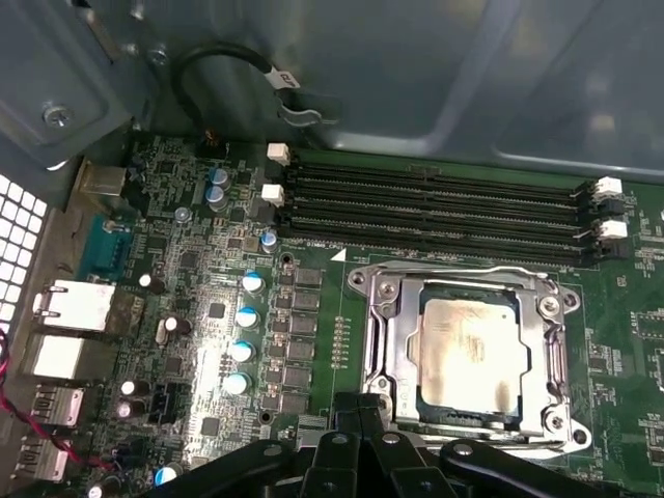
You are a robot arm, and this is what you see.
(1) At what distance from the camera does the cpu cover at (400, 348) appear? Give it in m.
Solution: About 0.17 meters from the camera.
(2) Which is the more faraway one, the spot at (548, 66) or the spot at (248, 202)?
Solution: The spot at (248, 202) sits farther back.
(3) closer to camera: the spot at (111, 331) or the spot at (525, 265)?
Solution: The spot at (111, 331), I think.
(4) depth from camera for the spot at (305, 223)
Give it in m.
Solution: I'd say 0.18 meters.
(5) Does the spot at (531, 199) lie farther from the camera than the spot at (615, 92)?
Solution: yes
